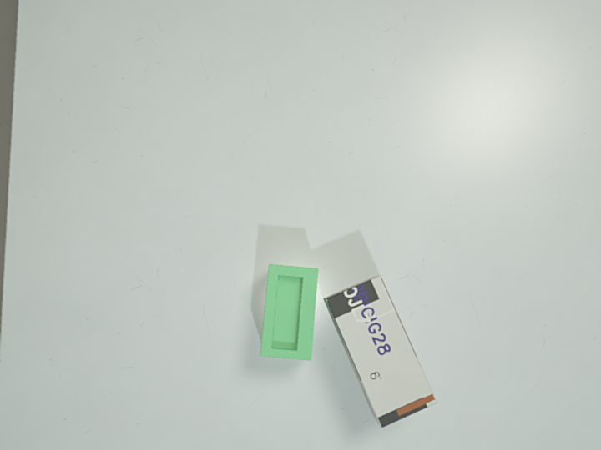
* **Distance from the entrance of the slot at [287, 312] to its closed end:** 0.6 cm
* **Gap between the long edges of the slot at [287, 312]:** 1.8 cm
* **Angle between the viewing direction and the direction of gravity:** 8°
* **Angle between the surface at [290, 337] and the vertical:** 90°
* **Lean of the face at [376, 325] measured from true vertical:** 90°
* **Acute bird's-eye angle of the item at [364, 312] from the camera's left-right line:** 67°
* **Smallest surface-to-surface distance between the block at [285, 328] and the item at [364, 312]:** 0.6 cm
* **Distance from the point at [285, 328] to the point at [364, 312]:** 5.7 cm
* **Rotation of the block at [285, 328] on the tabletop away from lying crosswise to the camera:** 85°
